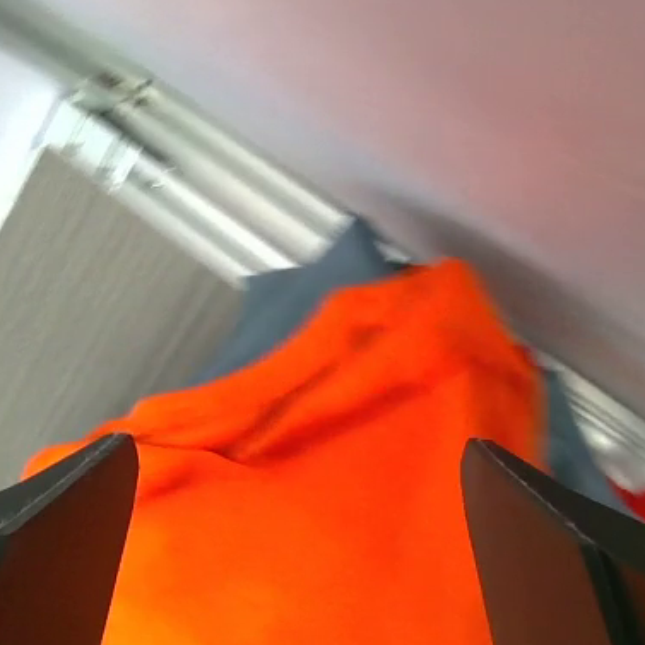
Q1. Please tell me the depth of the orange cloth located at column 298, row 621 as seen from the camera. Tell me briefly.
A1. Roughly 20.6 centimetres from the viewpoint.

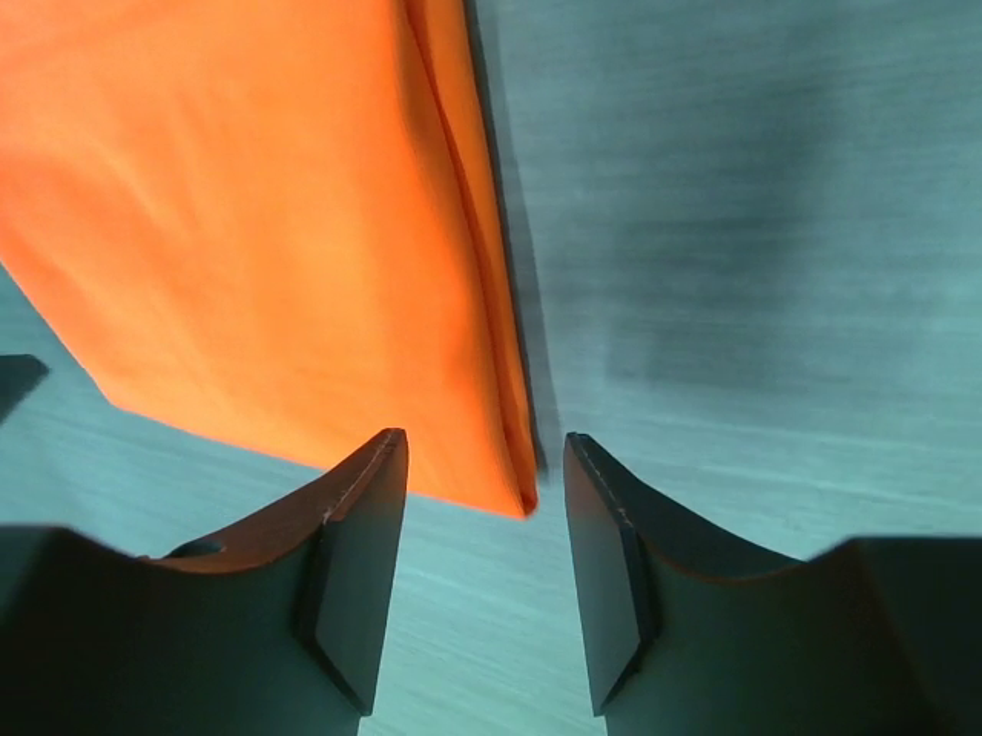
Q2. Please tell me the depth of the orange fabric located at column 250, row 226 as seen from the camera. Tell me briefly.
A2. Roughly 17.8 centimetres from the viewpoint.

